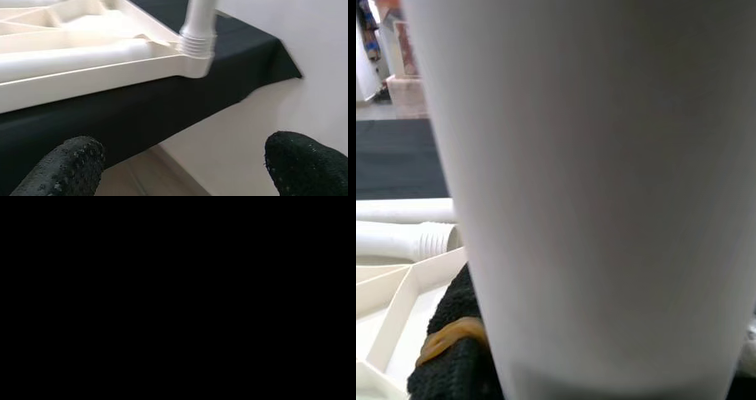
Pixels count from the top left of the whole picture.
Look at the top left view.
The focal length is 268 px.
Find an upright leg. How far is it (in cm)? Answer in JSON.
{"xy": [201, 11], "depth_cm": 37.5}
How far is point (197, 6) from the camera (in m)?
0.37
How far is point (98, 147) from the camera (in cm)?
9.7
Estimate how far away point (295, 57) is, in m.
0.60
